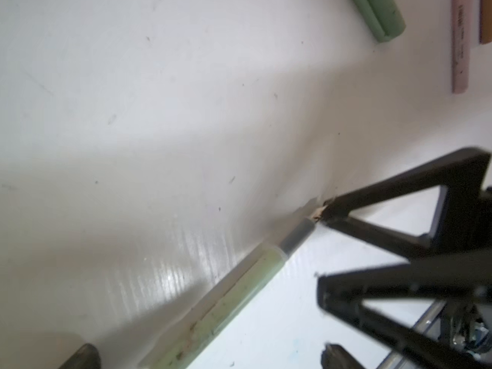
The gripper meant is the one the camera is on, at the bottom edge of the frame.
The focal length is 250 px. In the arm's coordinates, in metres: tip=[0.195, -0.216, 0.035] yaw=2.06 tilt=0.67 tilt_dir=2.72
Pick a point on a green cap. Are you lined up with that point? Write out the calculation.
Green cap: at (377, 12)
Spot straight below the gripper: (178, 327)
Error right in the picture: about 0.125 m
Error up in the picture: about 0.161 m
Picture right, in the arm's axes = (cos(yaw), sin(yaw)) = (cos(2.06), sin(2.06)) = (-0.470, 0.883)
Picture up, in the arm's axes = (-sin(yaw), cos(yaw)) = (-0.883, -0.470)
Move = error right * picture right + error up * picture up = 0.125 * (-0.470, 0.883) + 0.161 * (-0.883, -0.470) = (-0.201, 0.035) m
New position = tip + move = (0.195, -0.216) + (-0.201, 0.035) = (-0.006, -0.181) m
Length of the move = sqrt((-0.201)^2 + 0.035^2) = 0.204 m
Lined up (within 0.02 m)? 0.204 >= 0.02, so no
